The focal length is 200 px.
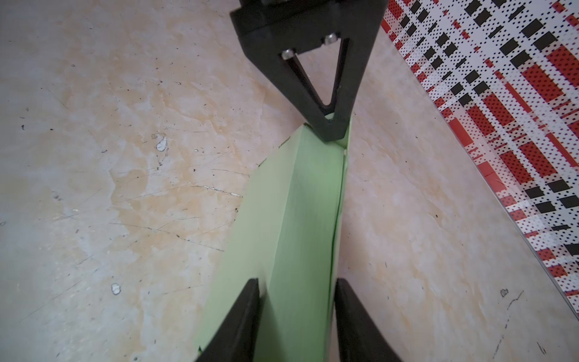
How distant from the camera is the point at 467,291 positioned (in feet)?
0.93

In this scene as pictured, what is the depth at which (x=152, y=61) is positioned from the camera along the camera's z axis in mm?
248

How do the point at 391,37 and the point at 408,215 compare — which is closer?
the point at 408,215

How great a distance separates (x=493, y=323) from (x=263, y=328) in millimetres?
366

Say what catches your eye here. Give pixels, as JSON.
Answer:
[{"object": "box", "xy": [300, 219]}]

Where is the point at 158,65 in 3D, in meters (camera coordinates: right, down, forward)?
(-0.166, -0.128, 0.250)

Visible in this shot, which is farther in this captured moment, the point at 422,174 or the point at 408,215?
the point at 422,174

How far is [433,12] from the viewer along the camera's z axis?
483 mm

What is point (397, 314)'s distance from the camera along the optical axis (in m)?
0.23

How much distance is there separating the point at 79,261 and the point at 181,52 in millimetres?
245

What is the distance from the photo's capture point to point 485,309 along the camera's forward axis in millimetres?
281

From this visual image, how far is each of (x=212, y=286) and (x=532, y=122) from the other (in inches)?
23.76

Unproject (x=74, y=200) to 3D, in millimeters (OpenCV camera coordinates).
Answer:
(-183, 19, 169)

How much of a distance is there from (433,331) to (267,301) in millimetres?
260

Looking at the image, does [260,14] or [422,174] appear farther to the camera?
[422,174]

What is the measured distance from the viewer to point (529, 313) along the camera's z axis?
31.0 cm

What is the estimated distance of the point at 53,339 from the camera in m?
0.14

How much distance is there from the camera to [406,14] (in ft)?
1.75
